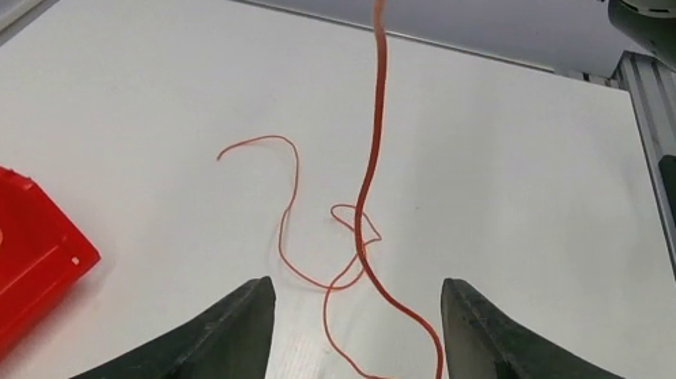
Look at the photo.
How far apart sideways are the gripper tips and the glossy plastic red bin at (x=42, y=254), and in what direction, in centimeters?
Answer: For the glossy plastic red bin at (x=42, y=254): 21.4 cm left.
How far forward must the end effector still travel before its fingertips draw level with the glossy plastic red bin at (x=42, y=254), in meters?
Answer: Around 0.124 m to go.
